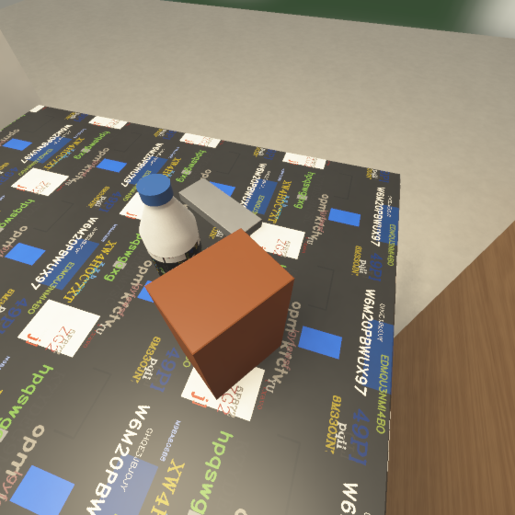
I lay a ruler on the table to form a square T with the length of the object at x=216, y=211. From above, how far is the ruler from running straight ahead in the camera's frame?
44°
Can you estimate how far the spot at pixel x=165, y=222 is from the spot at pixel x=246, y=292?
11.3 centimetres
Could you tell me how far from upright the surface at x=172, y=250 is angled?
1°
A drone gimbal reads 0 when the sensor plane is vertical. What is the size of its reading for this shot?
54°
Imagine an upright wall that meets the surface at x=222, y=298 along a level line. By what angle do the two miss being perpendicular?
0°
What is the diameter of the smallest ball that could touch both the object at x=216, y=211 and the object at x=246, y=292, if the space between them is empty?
10.3 centimetres
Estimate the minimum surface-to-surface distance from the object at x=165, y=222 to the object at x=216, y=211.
6.7 centimetres
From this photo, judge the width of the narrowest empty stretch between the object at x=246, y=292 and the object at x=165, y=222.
4.5 centimetres
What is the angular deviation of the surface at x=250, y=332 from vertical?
0°
